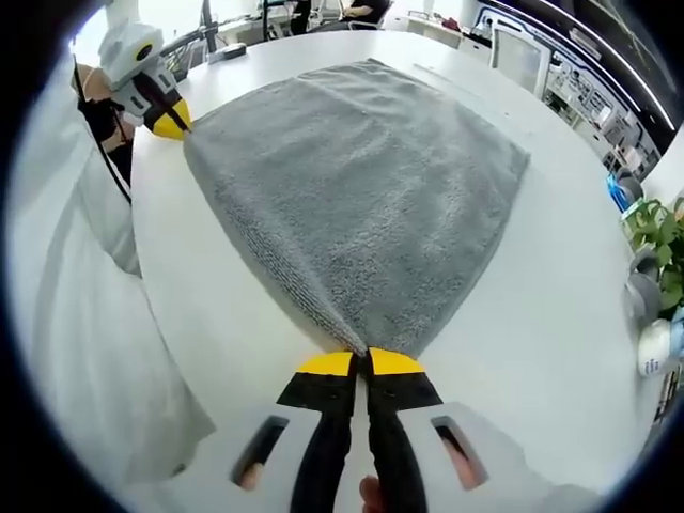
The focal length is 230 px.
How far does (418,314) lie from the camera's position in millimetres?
134

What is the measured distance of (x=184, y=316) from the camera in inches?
4.72

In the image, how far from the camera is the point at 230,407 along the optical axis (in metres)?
0.099

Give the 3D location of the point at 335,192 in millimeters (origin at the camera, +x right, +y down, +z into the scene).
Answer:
(-15, -44, 169)

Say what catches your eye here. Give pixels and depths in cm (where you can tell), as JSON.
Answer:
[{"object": "grey towel", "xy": [369, 188], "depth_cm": 17.3}, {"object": "potted plant", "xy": [664, 242]}, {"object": "white round table", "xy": [534, 321], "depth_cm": 13.9}]

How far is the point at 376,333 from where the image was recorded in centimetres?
12.5

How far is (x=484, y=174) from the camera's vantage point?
0.647ft

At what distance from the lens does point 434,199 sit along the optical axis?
0.174m

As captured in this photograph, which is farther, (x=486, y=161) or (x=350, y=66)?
(x=350, y=66)

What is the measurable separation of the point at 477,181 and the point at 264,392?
24.6cm

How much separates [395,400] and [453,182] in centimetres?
18.2

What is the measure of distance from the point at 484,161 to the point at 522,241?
96 millimetres

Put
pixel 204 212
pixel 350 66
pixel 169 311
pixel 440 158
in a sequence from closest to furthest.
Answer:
1. pixel 169 311
2. pixel 204 212
3. pixel 440 158
4. pixel 350 66

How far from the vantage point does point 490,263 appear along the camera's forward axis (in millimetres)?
158

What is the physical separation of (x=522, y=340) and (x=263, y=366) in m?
0.188

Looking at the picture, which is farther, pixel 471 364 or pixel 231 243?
pixel 231 243

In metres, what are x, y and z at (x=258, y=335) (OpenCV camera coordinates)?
(-0.059, 0.052, 0.123)

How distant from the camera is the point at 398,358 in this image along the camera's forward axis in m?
0.099
